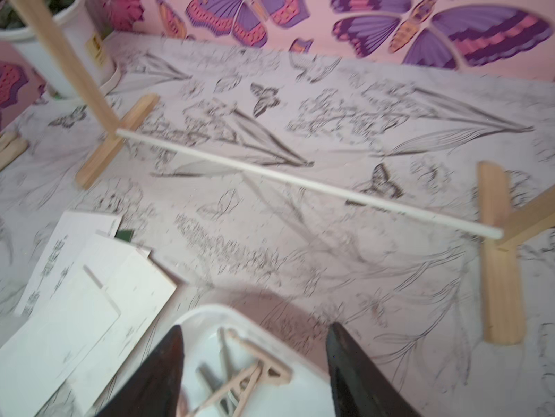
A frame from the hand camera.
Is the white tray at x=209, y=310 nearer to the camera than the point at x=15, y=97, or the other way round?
the white tray at x=209, y=310
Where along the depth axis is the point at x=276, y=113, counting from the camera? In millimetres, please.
437mm
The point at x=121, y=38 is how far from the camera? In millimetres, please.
602mm
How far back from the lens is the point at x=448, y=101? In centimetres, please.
43.6cm
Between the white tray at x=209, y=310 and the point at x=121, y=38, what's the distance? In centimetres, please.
75.2cm
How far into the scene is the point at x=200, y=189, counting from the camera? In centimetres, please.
36.2cm
